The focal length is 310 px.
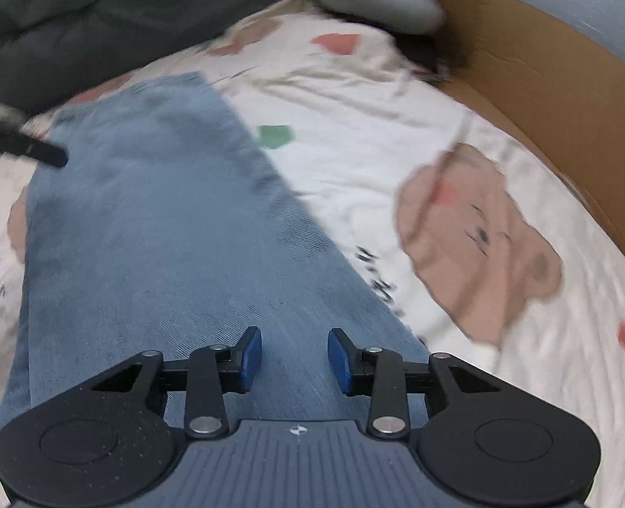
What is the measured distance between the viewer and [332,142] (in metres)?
0.323

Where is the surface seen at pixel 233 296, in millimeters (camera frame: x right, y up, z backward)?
(-53, -29, -204)

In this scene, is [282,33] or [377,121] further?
[282,33]

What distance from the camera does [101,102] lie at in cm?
29.0

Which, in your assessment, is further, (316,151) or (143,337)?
(316,151)

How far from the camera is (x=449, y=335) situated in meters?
0.202

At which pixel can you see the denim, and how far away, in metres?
(156, 228), 0.231 metres

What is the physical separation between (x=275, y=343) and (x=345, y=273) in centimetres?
6.4

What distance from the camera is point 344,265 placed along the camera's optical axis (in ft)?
0.677

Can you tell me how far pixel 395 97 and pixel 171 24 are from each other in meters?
0.452

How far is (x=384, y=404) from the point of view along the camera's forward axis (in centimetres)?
6.3

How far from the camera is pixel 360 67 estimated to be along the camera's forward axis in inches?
15.75

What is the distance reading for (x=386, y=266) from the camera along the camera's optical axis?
236 mm

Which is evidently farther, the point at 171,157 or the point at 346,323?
the point at 171,157

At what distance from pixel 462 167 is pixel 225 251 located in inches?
10.20

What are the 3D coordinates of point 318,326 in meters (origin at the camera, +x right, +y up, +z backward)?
(0.004, -0.045, -0.190)

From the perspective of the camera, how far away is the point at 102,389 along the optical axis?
0.061 metres

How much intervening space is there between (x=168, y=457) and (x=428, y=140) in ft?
1.201
